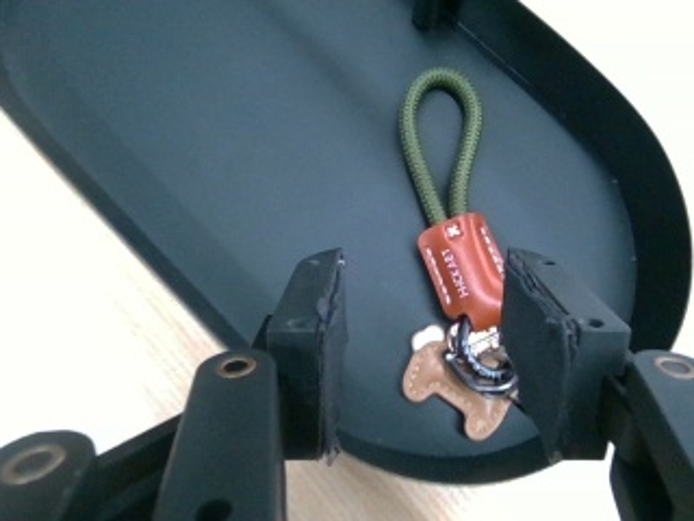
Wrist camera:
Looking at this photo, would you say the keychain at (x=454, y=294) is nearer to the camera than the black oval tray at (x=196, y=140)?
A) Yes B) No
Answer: A
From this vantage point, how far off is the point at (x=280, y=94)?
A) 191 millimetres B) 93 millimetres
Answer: A
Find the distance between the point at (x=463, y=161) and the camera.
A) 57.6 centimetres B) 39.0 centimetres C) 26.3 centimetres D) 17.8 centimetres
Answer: D
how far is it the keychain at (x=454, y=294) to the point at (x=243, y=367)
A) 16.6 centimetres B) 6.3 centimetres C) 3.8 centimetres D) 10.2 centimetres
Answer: D
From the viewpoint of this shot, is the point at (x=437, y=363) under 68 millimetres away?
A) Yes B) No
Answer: B
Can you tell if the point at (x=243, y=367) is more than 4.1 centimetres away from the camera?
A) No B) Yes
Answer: B
